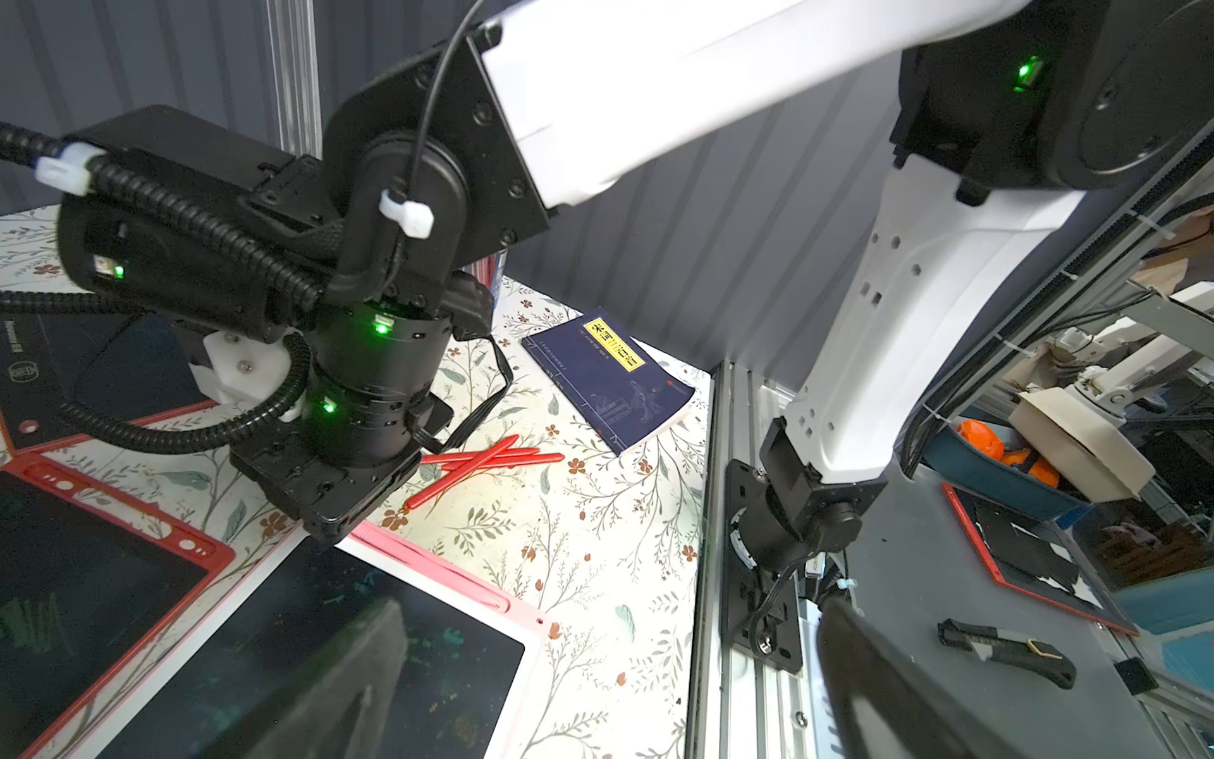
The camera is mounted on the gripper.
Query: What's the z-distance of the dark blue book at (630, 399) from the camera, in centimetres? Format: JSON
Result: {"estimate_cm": 49.4}
